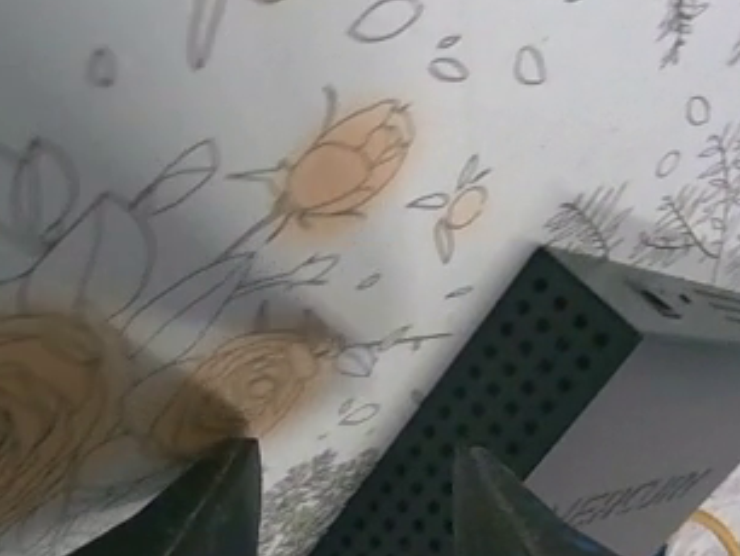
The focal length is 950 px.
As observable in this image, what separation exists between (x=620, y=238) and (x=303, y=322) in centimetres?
7.8

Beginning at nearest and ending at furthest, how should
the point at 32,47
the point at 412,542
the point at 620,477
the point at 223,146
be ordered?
the point at 32,47, the point at 223,146, the point at 412,542, the point at 620,477

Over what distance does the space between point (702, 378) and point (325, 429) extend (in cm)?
8.4

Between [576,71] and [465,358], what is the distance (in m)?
0.058

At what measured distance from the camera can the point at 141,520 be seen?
10.3cm

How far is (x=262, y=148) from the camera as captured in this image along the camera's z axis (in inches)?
4.28

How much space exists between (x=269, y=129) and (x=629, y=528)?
0.604 feet

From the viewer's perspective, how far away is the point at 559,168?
0.507 ft

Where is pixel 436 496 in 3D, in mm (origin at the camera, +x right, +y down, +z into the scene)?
(12, 41, 175)

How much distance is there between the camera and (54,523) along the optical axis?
5.08 inches

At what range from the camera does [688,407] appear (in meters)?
0.203

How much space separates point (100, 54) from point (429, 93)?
0.153 ft

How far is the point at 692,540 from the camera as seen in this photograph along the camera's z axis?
52.5 cm

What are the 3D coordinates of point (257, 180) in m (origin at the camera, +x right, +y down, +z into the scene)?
(-0.013, -0.011, 0.112)

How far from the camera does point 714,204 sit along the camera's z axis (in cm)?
20.7

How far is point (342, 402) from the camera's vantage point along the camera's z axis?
159 millimetres

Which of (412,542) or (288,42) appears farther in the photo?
(412,542)

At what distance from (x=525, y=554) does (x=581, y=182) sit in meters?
0.085

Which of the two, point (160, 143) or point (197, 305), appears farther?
point (197, 305)

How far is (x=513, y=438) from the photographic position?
0.167 meters

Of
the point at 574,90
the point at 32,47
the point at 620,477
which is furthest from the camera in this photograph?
the point at 620,477

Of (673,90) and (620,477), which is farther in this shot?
(620,477)

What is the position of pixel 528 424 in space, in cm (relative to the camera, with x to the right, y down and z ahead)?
(2.8, 2.6, 16.6)
